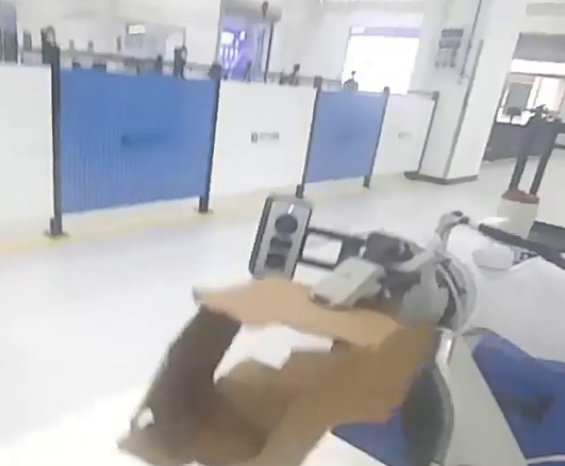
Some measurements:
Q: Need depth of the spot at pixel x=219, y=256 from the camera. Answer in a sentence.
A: The spot at pixel x=219, y=256 appears at a camera distance of 11.5 feet.
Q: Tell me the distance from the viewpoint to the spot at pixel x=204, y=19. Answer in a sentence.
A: From the viewpoint of this photo, the spot at pixel x=204, y=19 is 21.4 feet away.
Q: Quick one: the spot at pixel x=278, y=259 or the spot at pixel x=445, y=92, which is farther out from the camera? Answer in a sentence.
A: In this photo, of the spot at pixel x=445, y=92 and the spot at pixel x=278, y=259, the more distant one is the spot at pixel x=445, y=92.
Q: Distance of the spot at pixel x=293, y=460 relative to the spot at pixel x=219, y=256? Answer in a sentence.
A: The spot at pixel x=293, y=460 lies at a distance from the spot at pixel x=219, y=256 of about 10.8 feet.
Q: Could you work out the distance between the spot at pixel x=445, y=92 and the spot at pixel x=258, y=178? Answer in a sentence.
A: The spot at pixel x=445, y=92 and the spot at pixel x=258, y=178 sit about 8.7 feet from each other.
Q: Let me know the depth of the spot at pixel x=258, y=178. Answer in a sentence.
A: In this image, the depth of the spot at pixel x=258, y=178 is roughly 15.7 feet.
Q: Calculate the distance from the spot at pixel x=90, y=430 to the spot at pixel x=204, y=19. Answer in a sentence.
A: distance from the spot at pixel x=90, y=430 to the spot at pixel x=204, y=19 is roughly 21.7 feet
